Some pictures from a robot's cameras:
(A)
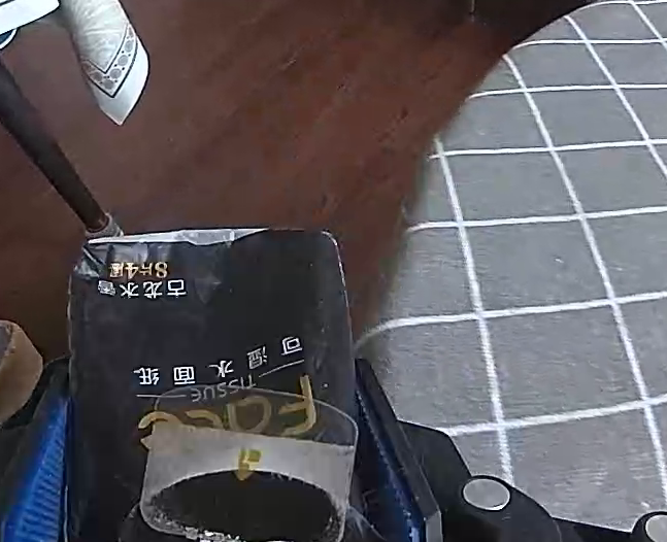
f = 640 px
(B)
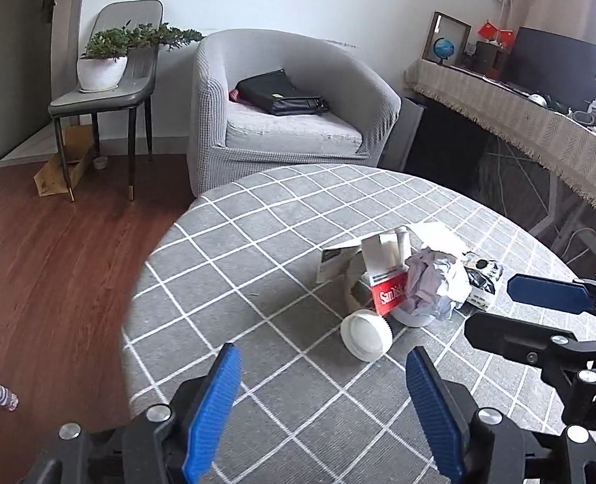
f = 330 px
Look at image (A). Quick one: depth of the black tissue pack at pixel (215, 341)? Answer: About 0.111 m
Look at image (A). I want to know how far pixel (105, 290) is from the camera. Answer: About 0.116 m
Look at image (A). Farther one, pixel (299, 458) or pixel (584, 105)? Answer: Pixel (584, 105)
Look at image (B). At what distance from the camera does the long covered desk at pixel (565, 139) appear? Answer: About 0.688 m
